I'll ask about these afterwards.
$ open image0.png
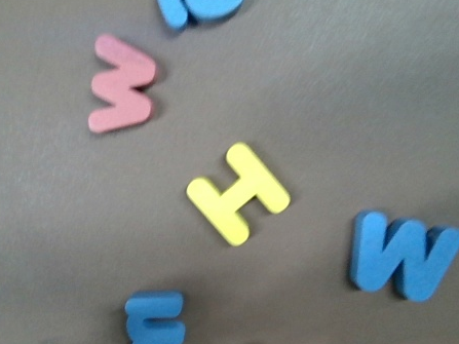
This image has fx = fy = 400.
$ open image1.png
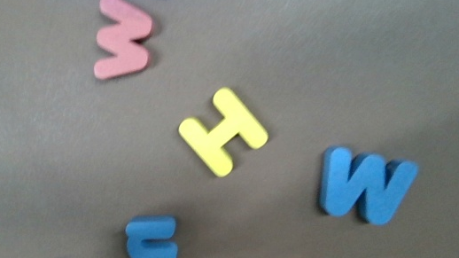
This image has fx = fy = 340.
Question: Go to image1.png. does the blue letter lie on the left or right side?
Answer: right

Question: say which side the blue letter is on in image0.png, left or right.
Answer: right

